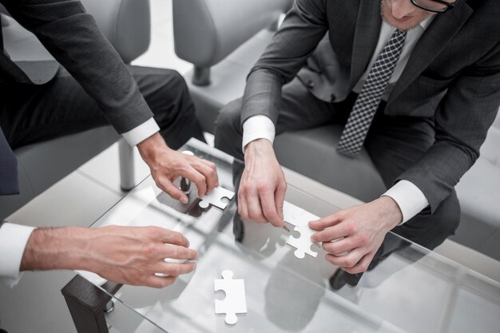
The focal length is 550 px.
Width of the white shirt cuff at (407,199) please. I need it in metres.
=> 0.076 metres
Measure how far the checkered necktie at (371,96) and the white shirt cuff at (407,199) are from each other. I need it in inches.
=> 11.0 inches
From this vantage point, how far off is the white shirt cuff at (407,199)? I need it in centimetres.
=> 114.7 centimetres
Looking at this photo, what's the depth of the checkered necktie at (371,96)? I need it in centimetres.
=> 129.8 centimetres
